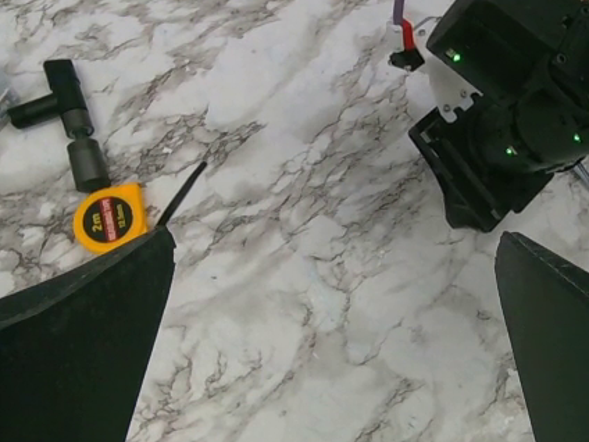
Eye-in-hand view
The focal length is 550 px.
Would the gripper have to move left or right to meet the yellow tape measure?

Left.

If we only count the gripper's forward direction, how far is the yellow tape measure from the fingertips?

7.1 inches.

